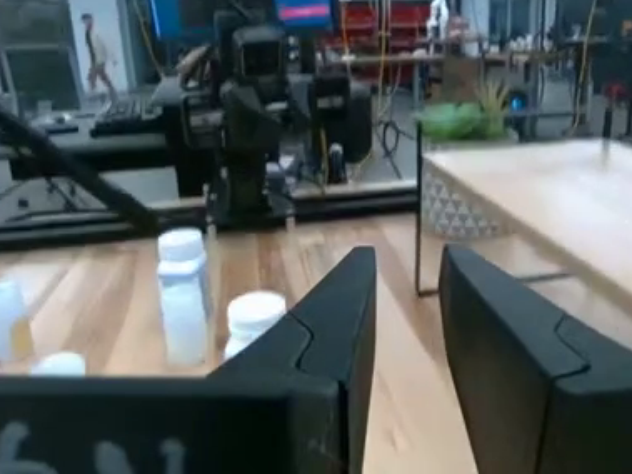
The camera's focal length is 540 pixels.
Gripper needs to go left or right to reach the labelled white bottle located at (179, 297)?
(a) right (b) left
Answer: b
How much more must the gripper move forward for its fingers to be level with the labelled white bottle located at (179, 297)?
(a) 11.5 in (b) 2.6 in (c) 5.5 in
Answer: a
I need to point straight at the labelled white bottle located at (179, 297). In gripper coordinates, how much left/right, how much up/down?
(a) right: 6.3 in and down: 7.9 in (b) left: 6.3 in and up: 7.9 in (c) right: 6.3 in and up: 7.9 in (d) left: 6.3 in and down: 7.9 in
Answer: d
